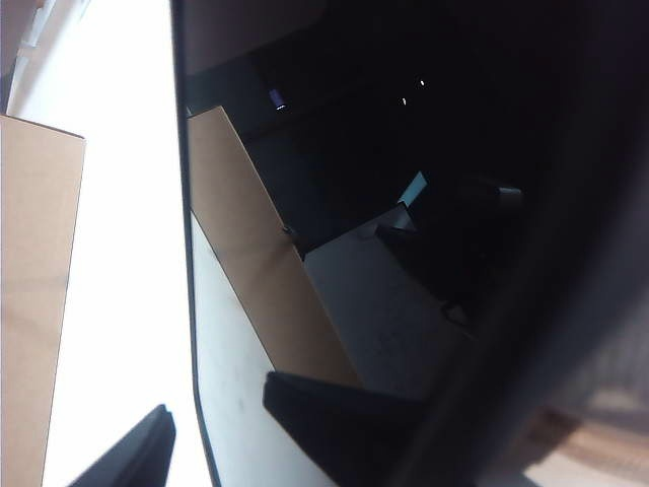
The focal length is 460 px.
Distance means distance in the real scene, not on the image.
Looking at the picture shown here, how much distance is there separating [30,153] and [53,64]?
0.799ft

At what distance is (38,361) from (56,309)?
3.7 cm

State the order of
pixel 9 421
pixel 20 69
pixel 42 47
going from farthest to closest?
pixel 20 69 > pixel 42 47 > pixel 9 421

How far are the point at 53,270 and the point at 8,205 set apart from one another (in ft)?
0.179

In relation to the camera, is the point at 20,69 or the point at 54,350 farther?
the point at 20,69

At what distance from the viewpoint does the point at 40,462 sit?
0.303 metres

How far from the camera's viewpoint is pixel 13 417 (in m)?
0.299

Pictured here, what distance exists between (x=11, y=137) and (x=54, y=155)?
3.0 centimetres

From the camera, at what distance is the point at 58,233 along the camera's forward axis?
34.6 cm

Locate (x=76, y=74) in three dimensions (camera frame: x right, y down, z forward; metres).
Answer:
(-0.233, -0.154, 0.425)

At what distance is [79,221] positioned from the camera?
0.337 m

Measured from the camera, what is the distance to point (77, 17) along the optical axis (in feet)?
1.530

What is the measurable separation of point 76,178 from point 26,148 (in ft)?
0.126

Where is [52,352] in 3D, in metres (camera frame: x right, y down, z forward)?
(-0.195, 0.077, 0.324)

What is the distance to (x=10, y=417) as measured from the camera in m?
0.298

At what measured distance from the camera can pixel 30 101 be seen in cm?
60.2

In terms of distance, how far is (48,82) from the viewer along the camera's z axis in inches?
20.87

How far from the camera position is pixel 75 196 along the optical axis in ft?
1.183

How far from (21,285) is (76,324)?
0.059m

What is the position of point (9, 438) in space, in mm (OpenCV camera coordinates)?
(-206, 126, 295)

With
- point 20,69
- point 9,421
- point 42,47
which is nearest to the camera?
point 9,421

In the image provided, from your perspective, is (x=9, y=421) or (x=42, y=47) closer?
(x=9, y=421)
